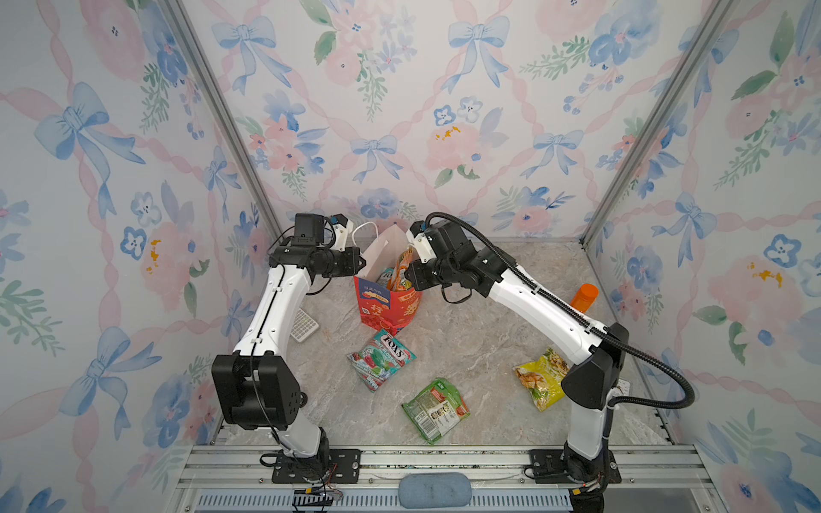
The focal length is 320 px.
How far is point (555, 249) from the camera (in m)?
1.214
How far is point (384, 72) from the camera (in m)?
0.831
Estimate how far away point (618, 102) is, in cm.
87.8
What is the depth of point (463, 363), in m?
0.924
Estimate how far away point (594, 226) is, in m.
1.189
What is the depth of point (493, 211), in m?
1.174
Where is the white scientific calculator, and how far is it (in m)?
(304, 325), 0.982 m
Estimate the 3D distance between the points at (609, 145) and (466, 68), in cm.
50.5
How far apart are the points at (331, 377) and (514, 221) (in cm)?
84.6
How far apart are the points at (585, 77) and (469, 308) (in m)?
0.713
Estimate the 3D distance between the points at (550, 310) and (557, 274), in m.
0.696
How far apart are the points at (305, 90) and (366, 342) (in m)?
0.723
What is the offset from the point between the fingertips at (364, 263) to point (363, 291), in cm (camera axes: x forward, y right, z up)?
-1.2, 0.0, -7.5
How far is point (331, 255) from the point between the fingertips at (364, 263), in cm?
14.2
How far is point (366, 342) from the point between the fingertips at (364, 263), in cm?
26.4
